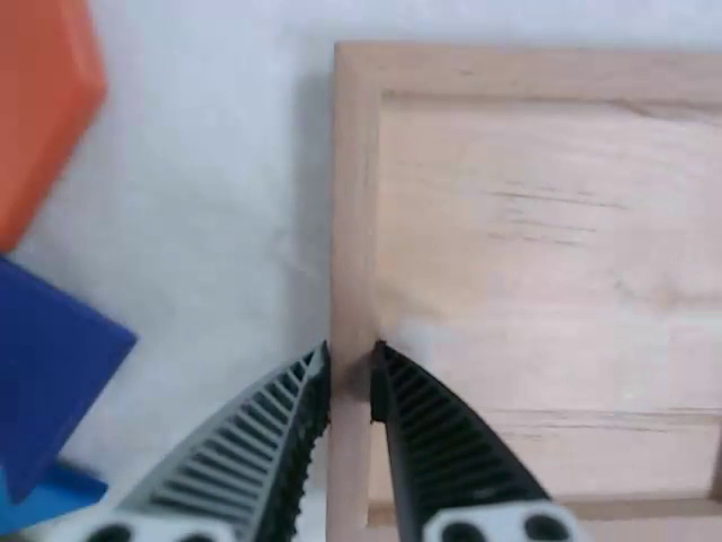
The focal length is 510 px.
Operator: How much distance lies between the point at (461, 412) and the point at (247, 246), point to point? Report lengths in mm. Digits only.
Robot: 65
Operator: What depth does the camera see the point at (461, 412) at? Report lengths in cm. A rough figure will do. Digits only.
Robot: 10
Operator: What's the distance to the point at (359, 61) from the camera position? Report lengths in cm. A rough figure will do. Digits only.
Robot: 11
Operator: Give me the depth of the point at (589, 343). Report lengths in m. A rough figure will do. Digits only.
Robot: 0.13
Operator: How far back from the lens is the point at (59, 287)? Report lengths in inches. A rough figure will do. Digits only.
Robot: 5
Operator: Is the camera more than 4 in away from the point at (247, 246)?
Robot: Yes.
